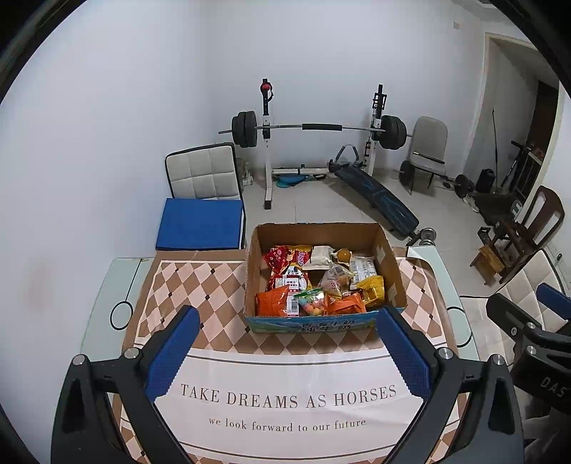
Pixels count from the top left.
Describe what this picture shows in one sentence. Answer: A cardboard box full of colourful packets sits on a table with a diamond-patterned cover, with chairs and a barbell on a rack behind it and black and blue robot parts in the foreground.
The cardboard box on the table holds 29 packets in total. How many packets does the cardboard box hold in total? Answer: 29 packets
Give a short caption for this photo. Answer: Box of packets on a dining table
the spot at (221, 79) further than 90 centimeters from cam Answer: Yes
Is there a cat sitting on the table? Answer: No, there is no cat on the table.
